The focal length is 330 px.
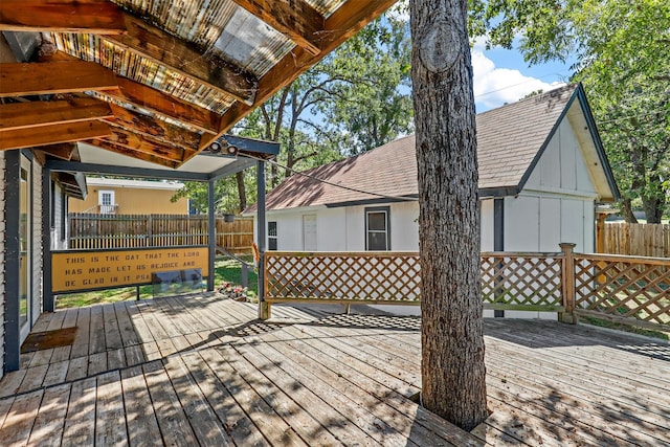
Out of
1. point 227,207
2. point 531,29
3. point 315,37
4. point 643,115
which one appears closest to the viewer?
point 315,37

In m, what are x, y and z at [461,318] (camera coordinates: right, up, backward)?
(0.97, -0.73, -2.53)

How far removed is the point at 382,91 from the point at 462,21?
20564 mm

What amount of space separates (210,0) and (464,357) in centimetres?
310

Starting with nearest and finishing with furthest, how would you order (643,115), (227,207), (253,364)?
(253,364) → (643,115) → (227,207)

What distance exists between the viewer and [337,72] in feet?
57.5

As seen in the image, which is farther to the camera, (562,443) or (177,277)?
(177,277)

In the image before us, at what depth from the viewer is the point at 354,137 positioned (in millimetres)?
24500

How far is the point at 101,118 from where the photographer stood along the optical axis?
3469mm

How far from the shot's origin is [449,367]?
2562 millimetres

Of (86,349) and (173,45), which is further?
(86,349)

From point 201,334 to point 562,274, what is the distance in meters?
5.80

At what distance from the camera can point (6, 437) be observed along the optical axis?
2439 millimetres

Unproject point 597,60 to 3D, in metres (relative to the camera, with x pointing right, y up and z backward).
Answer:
(7.04, 4.38, -8.81)

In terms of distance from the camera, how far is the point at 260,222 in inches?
227

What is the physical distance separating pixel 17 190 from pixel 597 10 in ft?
40.2

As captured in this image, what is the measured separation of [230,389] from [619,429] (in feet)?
10.5

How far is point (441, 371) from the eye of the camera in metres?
2.60

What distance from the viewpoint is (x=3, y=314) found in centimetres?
348

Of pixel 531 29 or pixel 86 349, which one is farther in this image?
pixel 531 29

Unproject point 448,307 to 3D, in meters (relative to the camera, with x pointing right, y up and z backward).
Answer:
(0.88, -0.65, -2.53)

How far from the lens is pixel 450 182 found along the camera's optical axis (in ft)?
8.21

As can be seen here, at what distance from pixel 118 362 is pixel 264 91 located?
11.4 feet
